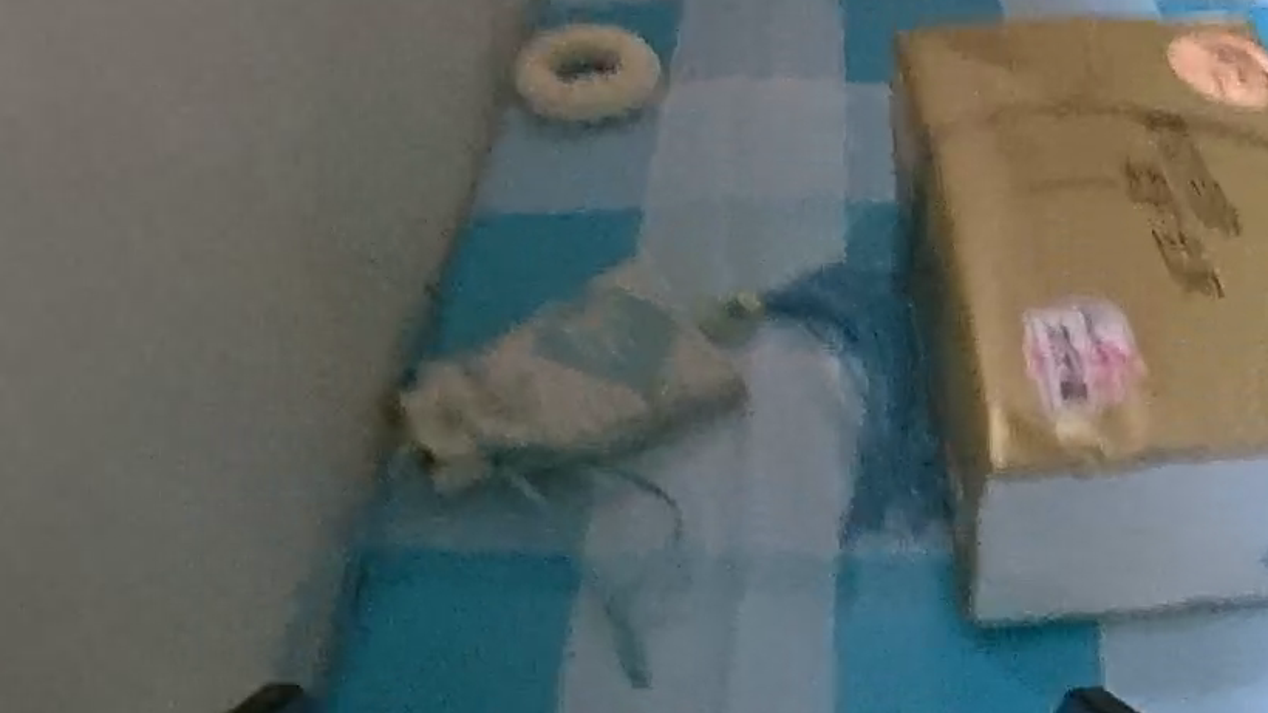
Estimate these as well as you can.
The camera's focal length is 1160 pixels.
If someone blew on the gold tissue pack from the side facing away from the middle of the photo, which way would it drift in the image, left or right?
A. left
B. right
A

After a quarter turn clockwise of the image, which of the pale blue fabric pouch or the gold tissue pack lies closer to the left edge?
A. the pale blue fabric pouch
B. the gold tissue pack
A

Which one, the gold tissue pack or the pale blue fabric pouch, is not the leftmost of the two?
A. the pale blue fabric pouch
B. the gold tissue pack
B

